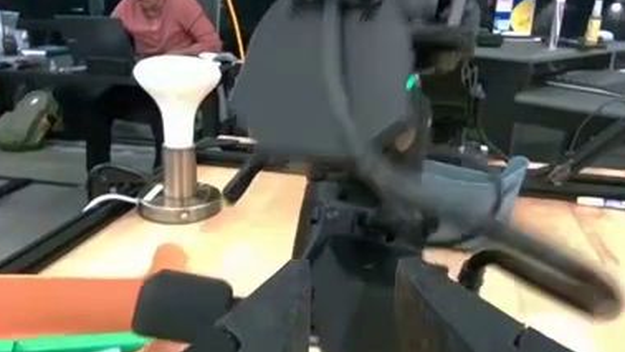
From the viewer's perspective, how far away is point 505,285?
50.1cm

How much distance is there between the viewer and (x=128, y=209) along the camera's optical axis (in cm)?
64.2

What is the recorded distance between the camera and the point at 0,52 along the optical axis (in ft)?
8.447

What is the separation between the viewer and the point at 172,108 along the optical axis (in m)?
0.601

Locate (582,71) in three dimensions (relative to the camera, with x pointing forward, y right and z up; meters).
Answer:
(1.348, 0.677, 0.260)

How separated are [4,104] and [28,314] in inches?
175.89

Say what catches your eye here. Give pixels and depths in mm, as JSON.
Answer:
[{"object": "person", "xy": [147, 4], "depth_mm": 2673}]

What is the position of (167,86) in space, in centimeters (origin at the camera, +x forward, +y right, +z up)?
(57.9, -15.6, 9.6)

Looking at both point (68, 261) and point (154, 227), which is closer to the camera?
point (68, 261)

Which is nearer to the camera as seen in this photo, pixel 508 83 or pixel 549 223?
pixel 549 223

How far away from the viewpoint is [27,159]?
3.858 meters

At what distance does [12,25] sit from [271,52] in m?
3.094

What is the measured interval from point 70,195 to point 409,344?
11.318ft

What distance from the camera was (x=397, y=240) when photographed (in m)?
0.217

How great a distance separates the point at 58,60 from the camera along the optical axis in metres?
2.482

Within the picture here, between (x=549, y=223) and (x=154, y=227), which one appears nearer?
(x=154, y=227)

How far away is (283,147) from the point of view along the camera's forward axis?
18.2 cm

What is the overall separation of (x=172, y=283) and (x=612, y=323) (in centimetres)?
38.8
